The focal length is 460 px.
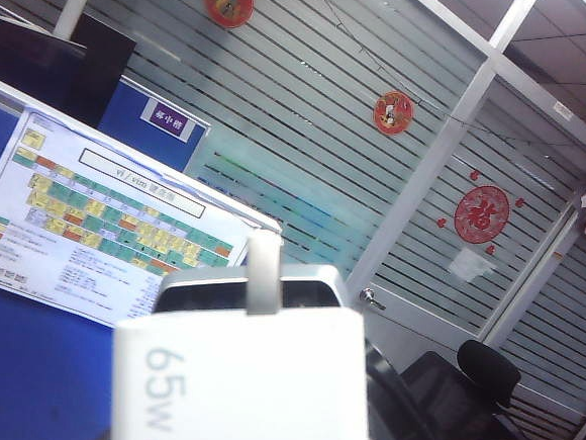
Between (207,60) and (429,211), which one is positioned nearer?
(207,60)

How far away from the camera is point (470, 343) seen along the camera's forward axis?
3.782 feet

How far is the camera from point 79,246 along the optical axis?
0.433 meters

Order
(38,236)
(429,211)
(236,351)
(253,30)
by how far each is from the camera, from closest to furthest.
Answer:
(236,351), (38,236), (253,30), (429,211)

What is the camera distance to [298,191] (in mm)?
1161

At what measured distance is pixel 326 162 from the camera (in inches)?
45.15

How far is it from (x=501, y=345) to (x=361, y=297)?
1.559 ft

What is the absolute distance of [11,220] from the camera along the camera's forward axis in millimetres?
411

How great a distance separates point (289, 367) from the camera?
6.9 centimetres

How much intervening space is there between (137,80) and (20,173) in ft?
2.318

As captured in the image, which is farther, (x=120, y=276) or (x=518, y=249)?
(x=518, y=249)

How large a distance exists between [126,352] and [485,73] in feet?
3.968

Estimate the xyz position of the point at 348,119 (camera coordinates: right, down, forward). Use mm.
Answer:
(134, -244, 1120)

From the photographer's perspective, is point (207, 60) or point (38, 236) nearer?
point (38, 236)

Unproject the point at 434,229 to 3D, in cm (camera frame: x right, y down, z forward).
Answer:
(38.6, 2.5, 124.5)

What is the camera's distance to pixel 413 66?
1.095 meters

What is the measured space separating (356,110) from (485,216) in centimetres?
47.4

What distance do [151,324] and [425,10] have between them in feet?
3.776

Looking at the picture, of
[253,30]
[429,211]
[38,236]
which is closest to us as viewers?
[38,236]

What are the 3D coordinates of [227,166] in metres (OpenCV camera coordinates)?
(-0.159, -0.130, 1.120)

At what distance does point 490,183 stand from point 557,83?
50.4 centimetres

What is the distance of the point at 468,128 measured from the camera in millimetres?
1162

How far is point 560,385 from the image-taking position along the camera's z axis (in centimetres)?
146.1
